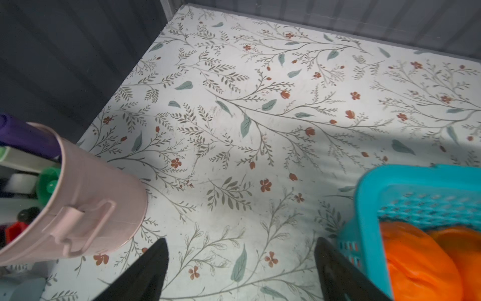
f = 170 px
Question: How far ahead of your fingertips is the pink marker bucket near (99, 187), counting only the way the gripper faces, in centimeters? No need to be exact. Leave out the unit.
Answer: 5

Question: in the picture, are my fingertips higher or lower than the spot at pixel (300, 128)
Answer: lower

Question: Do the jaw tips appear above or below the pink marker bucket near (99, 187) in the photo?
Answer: below

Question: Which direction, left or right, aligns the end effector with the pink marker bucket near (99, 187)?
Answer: left

